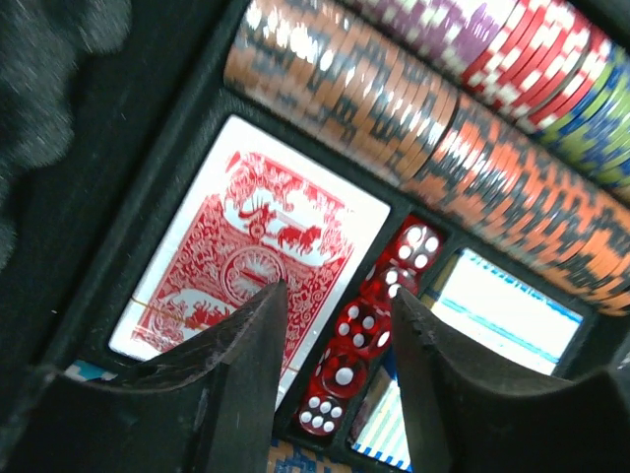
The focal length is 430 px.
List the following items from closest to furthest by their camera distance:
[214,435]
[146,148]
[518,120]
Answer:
[214,435]
[146,148]
[518,120]

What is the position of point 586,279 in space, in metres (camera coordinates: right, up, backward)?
(0.102, -0.016, -0.153)

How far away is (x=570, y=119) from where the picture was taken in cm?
14.2

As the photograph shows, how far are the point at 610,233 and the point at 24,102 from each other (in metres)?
0.18

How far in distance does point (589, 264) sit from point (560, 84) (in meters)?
0.07

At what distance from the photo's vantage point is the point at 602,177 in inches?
6.17

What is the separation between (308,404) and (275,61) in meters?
0.12

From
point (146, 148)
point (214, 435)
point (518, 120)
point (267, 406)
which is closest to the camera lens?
point (214, 435)

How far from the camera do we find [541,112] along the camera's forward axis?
0.470 ft

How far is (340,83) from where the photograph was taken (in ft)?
0.41

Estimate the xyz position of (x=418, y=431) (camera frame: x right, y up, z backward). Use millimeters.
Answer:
(23, -42, -90)

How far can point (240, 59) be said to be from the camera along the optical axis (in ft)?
0.41

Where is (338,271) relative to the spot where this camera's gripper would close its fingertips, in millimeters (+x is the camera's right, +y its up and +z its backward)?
(1, 6, -8)

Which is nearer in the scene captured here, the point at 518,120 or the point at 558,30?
the point at 558,30

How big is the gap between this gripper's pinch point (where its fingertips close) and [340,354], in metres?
0.03

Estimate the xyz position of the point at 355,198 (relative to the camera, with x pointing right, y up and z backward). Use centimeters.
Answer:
(1.5, 1.4, -15.3)

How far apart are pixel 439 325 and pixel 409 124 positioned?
6.3 centimetres

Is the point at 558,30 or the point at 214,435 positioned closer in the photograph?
the point at 214,435

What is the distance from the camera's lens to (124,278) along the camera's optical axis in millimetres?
146

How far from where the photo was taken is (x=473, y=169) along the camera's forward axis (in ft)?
0.44

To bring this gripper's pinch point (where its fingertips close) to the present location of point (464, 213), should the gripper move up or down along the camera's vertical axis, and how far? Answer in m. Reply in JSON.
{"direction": "up", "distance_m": 0.027}

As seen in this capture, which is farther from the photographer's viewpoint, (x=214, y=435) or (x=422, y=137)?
(x=422, y=137)

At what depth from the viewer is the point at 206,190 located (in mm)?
146

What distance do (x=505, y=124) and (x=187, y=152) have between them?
0.11 meters

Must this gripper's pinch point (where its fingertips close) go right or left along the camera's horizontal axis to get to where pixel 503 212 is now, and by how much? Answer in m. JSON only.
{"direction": "right", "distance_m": 0.056}

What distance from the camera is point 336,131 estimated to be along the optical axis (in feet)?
0.44
